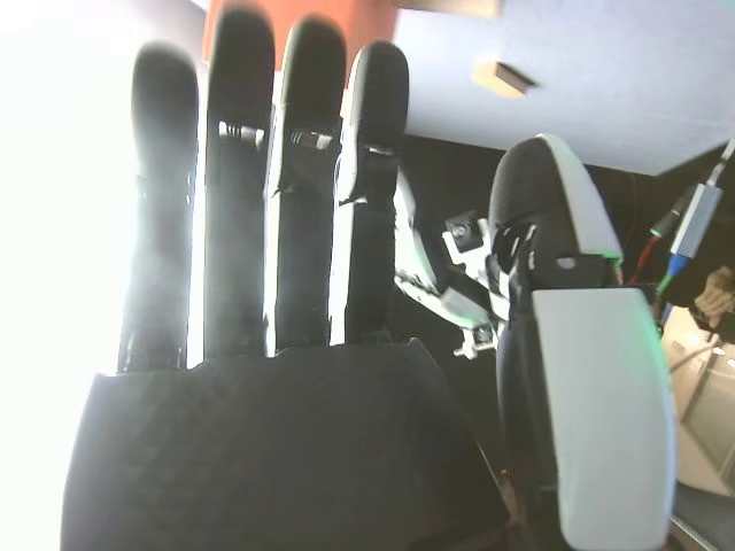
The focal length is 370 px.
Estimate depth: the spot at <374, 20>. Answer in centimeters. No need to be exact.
23 cm

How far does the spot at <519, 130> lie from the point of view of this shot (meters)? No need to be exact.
0.55 m

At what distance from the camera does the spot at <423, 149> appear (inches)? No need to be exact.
31 in

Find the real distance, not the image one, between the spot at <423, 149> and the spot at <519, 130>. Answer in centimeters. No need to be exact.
28 cm

